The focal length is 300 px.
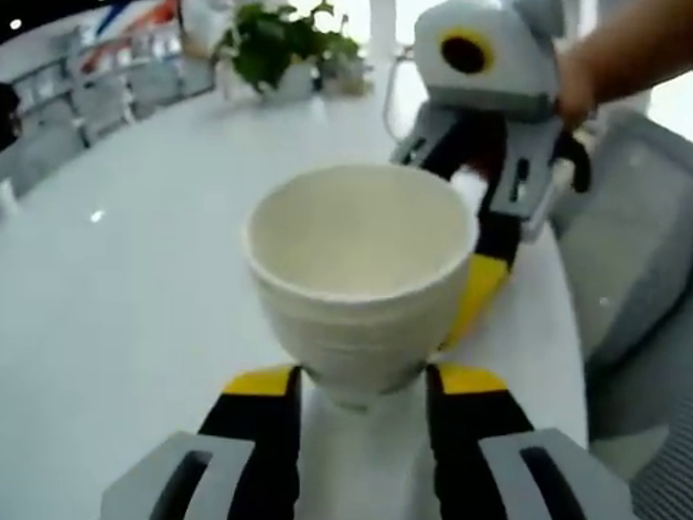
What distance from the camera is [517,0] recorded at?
89mm

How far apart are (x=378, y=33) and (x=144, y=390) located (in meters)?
5.554

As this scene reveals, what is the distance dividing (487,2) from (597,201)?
25.6 cm

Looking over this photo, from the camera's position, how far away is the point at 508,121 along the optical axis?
0.144 metres

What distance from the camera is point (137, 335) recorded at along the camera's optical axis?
0.630ft

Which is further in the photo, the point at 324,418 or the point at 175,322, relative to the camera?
the point at 175,322

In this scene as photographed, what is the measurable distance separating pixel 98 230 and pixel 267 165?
26.1 centimetres

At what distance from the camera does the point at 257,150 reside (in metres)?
0.455

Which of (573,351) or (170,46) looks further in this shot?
(170,46)

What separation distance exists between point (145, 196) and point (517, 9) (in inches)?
18.33

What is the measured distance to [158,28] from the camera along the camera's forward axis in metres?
3.314

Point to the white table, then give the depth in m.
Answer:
(109,315), 0.205 m

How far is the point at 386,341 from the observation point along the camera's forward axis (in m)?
0.080

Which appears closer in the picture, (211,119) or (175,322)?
(175,322)

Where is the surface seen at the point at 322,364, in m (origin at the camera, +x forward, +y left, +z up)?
(0.091, 0.008, -0.032)

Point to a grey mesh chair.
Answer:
(669,315)

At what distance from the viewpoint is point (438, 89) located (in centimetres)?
15.3

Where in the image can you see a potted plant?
[274,42]

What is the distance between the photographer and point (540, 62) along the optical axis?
0.335 feet

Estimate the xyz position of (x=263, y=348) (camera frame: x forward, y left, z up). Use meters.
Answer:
(0.189, 0.054, -0.058)
